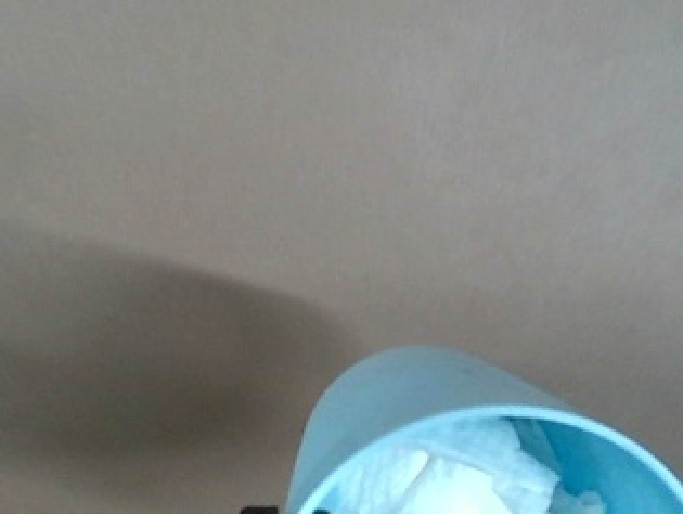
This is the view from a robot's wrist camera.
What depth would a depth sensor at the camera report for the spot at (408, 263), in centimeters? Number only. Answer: 27
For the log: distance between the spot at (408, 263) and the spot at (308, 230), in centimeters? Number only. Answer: 3
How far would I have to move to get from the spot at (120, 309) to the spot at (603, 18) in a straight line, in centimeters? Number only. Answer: 18
